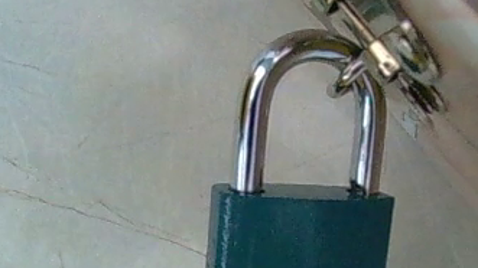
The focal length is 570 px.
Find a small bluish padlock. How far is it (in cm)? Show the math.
Position in the image: (295, 251)
Endpoints: (213, 199), (391, 213)
Apparent size = sqrt((391 - 213)**2 + (213 - 199)**2) = 179 px
True size ~ 2.4 cm
Distance = focal length * true size / apparent size = 570 * 2.4 / 179 = 7.6 cm
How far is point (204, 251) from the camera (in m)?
0.135
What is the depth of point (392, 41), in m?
0.065
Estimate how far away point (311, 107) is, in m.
0.133
